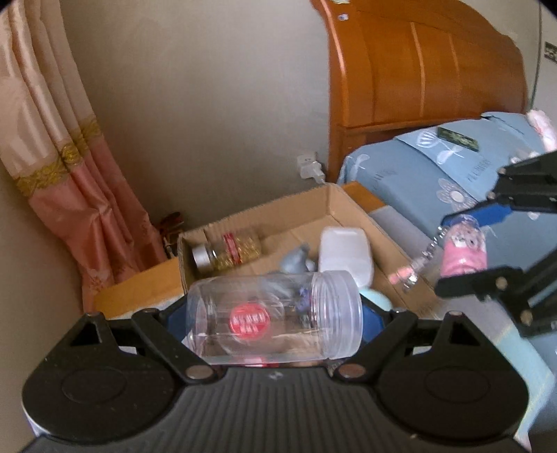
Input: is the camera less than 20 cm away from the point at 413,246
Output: no
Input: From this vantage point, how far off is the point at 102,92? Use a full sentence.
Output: From the lens, the point at 102,92 is about 55.6 cm away.
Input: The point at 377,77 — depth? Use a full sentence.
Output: The z-distance from the camera to the point at 377,77 is 66.9 cm.
